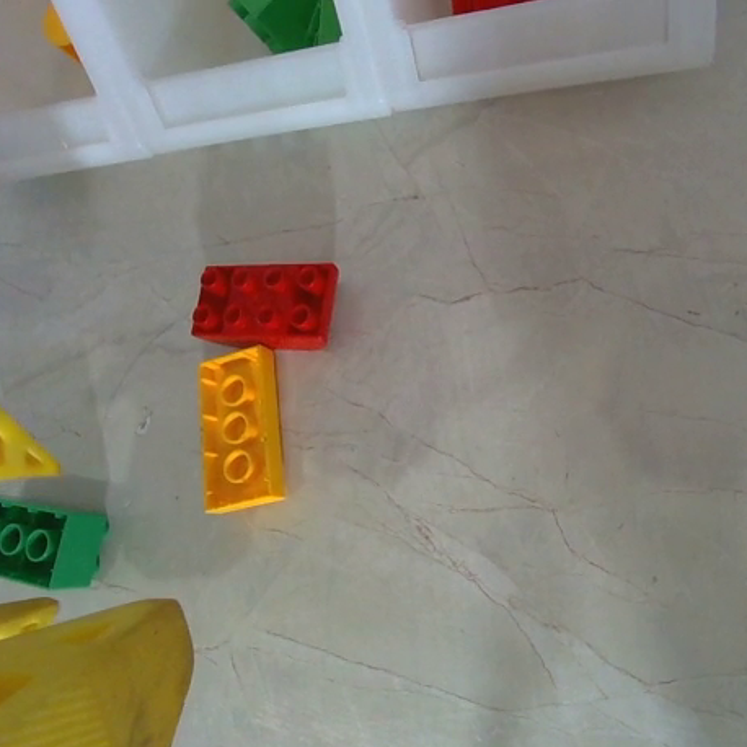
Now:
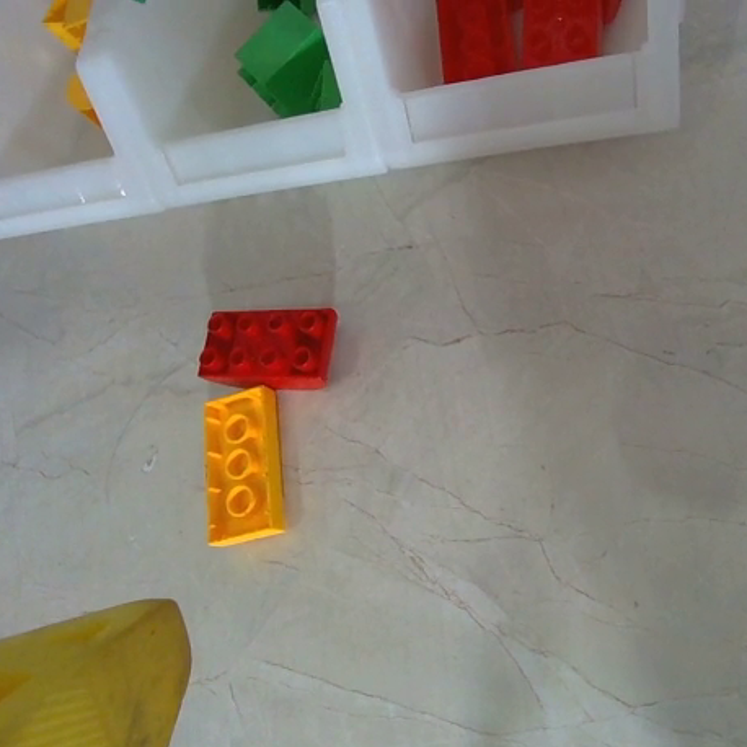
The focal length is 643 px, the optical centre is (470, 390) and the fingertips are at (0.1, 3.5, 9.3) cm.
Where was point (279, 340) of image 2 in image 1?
[277, 296]
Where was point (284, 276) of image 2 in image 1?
[281, 228]
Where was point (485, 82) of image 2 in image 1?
[498, 12]
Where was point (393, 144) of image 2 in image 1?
[398, 82]
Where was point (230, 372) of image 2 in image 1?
[225, 331]
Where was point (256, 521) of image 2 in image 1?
[255, 487]
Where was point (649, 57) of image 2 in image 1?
out of view
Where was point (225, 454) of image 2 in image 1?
[221, 418]
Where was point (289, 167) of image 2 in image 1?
[285, 108]
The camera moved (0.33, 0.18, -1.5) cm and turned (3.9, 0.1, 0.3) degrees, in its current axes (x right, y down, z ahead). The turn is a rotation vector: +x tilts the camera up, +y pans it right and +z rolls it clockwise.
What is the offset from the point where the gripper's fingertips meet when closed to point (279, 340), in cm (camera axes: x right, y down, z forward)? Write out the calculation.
In image 1: (277, 296)
Lens distortion: small
With the camera's turn undone = (277, 296) rotated by (-3.9, -0.1, -0.3) degrees = (277, 341)
Shift in x = 277 − 279 = -2 px, too small to triangulate
Depth ≈ 27.7 cm
Right of the camera = (x − centre x) × depth ÷ focal length = (279 − 470) × 27.7 ÷ 643 = -8.2 cm
Down from the camera = (y − centre y) × depth ÷ focal length = (340 − 390) × 27.7 ÷ 643 = -2.2 cm
Offset = (right, down, depth) − fingertips = (-8.2, -2.2, 27.7) − (0.1, 3.5, 9.3) = (-8.3, -5.7, 18.4) cm
Would closing now pinch that exact spot? no
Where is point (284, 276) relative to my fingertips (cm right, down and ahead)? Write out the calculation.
In image 1: (281, 228)
Lens distortion: small
With the camera's turn undone = (281, 228) rotated by (-3.9, -0.1, -0.3) degrees = (282, 275)
Shift in x = 282 − 284 = -2 px, too small to triangulate
Depth ≈ 31.1 cm
Right of the camera = (x − centre x) × depth ÷ focal length = (284 − 470) × 31.1 ÷ 643 = -9.0 cm
Down from the camera = (y − centre y) × depth ÷ focal length = (276 − 390) × 31.1 ÷ 643 = -5.5 cm
Offset = (right, down, depth) − fingertips = (-9.0, -5.5, 31.1) − (0.1, 3.5, 9.3) = (-9.1, -9.0, 21.8) cm
Would closing now pinch that exact spot? no
